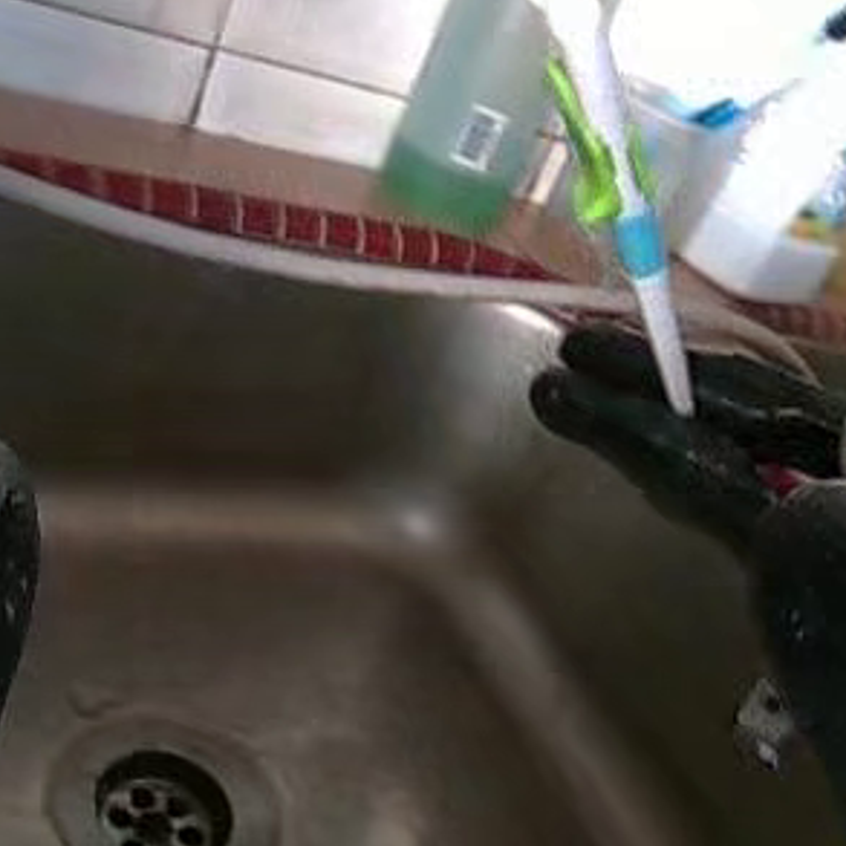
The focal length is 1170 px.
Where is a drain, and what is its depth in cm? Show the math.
Pixel: (160, 807)
Edges: (50, 814), (275, 814)
Span in the image = 275 - 50 = 225 px
True span: about 8.5 cm
Depth = focal length * true span / span in the image = 1170 * 8.5 / 225 = 44.2 cm
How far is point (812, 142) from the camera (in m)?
0.575
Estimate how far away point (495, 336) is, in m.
0.516
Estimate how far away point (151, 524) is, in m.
0.508
